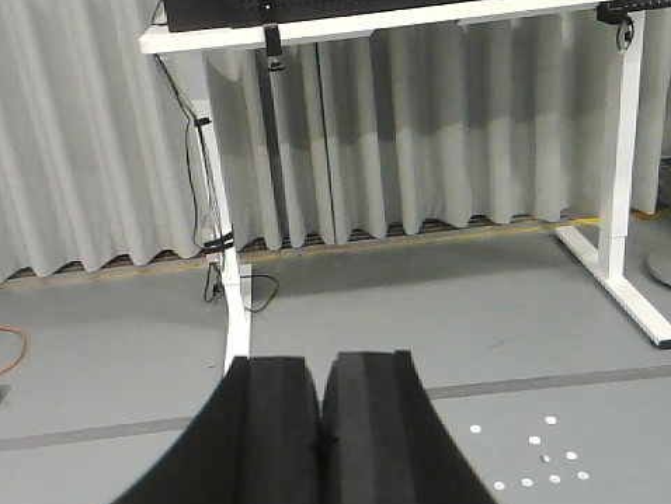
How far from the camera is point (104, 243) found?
226.2 cm

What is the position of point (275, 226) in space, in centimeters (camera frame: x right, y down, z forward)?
(-19.3, -8.2, 223.2)

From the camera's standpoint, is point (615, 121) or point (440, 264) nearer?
point (615, 121)

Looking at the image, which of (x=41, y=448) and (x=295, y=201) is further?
(x=295, y=201)

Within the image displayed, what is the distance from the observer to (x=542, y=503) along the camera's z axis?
128.2 centimetres

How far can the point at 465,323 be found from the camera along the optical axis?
1.838 meters

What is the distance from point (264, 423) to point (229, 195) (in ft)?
7.032

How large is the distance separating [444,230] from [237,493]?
7.393 feet

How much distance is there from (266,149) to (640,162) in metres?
1.197

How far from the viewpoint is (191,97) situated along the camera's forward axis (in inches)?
62.42

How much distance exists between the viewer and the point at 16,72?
6.582ft

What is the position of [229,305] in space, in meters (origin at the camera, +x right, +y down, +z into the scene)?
(-0.283, 0.142, 1.847)

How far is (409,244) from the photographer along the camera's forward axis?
2.280 meters

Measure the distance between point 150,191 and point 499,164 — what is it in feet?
3.662

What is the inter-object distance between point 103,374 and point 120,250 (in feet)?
2.061

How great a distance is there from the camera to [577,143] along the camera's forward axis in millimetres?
2241

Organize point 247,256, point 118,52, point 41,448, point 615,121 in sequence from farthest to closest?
point 247,256 → point 118,52 → point 615,121 → point 41,448

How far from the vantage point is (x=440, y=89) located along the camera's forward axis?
2.090m

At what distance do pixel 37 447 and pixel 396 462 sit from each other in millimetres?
1631

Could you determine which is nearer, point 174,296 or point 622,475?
point 622,475

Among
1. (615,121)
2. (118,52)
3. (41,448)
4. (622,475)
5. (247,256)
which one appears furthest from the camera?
(247,256)

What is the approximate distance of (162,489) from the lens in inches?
3.17

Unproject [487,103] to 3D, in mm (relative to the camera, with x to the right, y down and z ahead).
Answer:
(470, -460, 2133)
